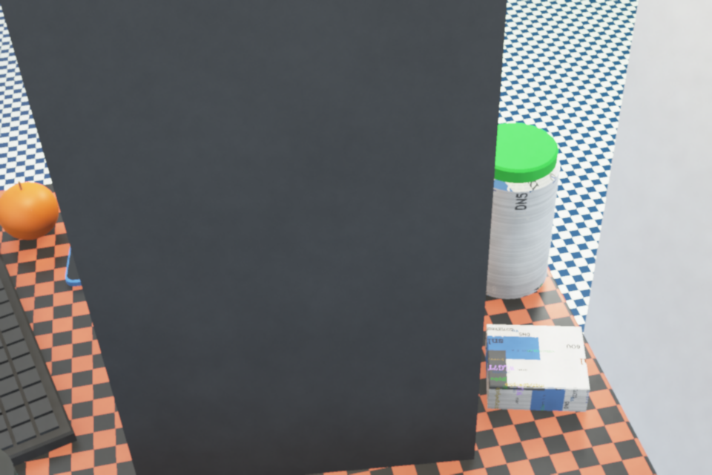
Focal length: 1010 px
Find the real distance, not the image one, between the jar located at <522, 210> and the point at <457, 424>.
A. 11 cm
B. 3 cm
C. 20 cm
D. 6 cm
C.

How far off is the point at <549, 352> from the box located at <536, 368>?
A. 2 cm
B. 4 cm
A.

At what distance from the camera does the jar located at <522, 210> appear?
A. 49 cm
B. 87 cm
B.

